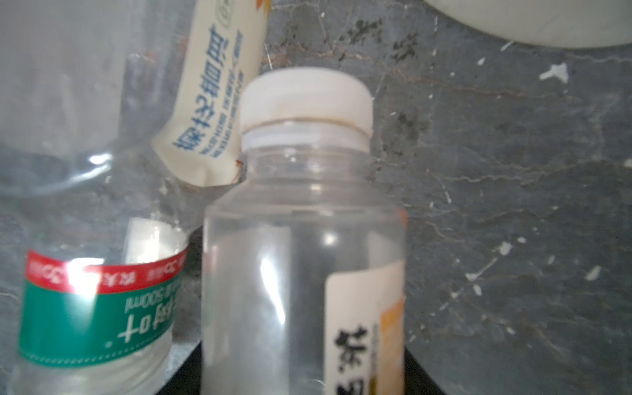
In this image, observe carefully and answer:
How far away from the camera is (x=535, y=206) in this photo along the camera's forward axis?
0.312 ft

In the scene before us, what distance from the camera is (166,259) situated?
68 mm

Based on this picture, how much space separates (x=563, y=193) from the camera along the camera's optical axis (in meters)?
0.094

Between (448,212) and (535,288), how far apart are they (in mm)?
47

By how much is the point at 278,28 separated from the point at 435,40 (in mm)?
70

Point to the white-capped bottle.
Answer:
[300, 256]

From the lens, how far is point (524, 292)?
9.6 centimetres

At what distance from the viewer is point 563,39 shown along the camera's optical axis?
8.7 centimetres

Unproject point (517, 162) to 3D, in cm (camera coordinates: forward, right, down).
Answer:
(9.5, 9.3, -1.4)

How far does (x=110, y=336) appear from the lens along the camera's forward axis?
0.060 m

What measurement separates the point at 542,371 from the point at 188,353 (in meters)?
0.158

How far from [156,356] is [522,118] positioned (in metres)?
0.167

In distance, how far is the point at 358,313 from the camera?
4.7 cm

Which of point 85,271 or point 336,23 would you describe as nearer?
point 85,271

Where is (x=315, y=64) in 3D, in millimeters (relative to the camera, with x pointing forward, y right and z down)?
(100, 6, -57)

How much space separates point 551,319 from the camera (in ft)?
0.312

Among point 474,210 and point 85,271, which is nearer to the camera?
point 85,271
